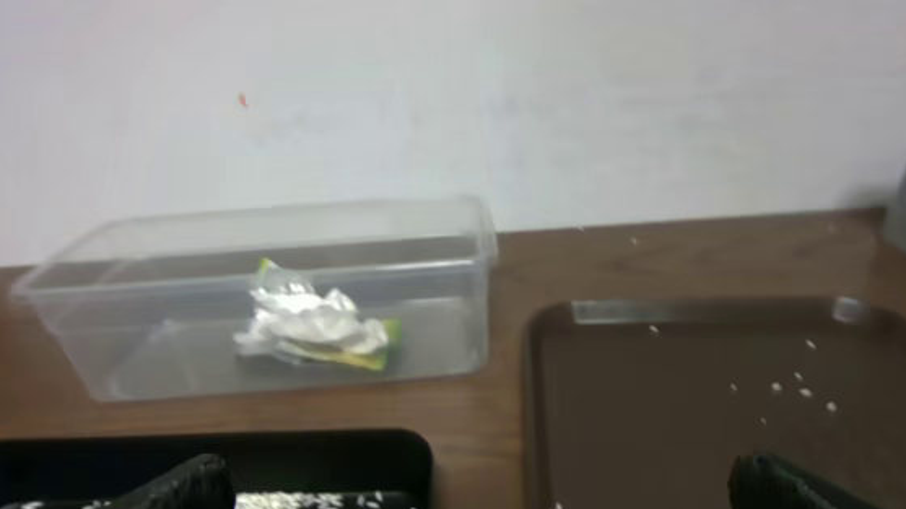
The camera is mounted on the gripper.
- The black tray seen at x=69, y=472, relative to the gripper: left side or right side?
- left
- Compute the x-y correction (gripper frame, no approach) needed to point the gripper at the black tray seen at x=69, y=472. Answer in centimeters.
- 23.8 cm to the left / 15.3 cm down
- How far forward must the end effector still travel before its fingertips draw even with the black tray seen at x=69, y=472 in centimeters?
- about 15.4 cm
